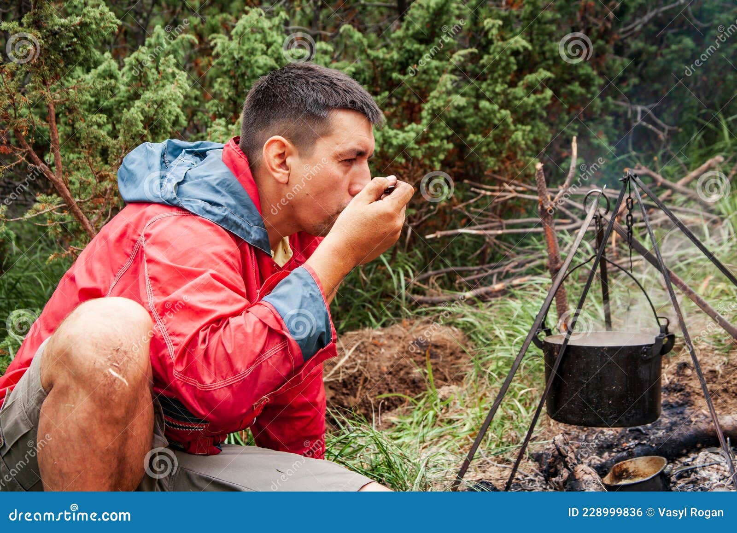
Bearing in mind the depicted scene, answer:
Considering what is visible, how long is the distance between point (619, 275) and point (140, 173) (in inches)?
123

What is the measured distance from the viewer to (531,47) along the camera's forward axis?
4.43 metres

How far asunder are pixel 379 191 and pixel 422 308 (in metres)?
2.13

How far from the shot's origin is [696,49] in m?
5.62

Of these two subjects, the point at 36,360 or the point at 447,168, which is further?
the point at 447,168

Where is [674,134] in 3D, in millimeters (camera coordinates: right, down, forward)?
(2690, -1159, 5945)

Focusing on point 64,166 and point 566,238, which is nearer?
point 64,166

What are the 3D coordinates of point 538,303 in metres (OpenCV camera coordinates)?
(0.94, 0.21, 3.73)

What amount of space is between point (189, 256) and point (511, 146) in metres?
3.15

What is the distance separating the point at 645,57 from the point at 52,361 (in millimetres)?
5409

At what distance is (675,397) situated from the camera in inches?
118

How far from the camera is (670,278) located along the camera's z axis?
2.67 metres

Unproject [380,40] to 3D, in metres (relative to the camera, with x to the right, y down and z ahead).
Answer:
(0.08, -1.47, 4.40)

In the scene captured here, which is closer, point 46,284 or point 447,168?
point 46,284

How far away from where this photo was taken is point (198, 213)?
1.85 m

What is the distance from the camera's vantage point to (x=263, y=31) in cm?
347

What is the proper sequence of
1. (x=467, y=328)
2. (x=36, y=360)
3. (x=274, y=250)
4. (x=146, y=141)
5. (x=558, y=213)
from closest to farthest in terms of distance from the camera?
(x=36, y=360), (x=274, y=250), (x=146, y=141), (x=467, y=328), (x=558, y=213)

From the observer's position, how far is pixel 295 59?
142 inches

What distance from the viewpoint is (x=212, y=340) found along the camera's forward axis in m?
1.60

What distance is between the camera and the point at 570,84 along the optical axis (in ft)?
16.2

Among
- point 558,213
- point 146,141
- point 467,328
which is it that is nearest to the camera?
point 146,141

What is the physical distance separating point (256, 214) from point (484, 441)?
5.19 ft

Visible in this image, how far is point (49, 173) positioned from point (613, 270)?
127 inches
